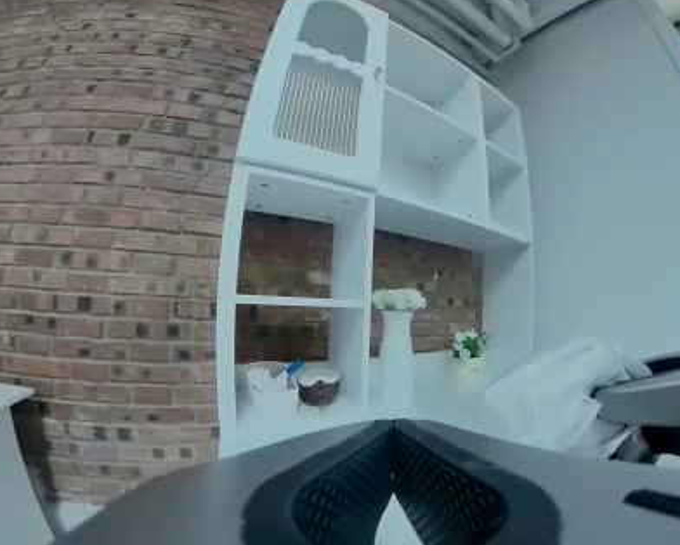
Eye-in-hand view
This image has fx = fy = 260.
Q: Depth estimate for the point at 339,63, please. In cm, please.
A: Somewhere near 56.4 cm.
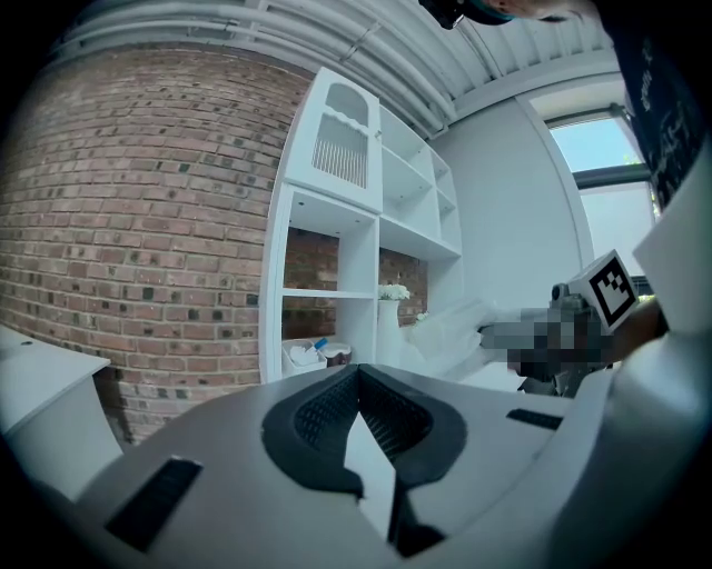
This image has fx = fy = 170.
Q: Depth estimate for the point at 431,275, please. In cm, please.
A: Somewhere near 107.5 cm.
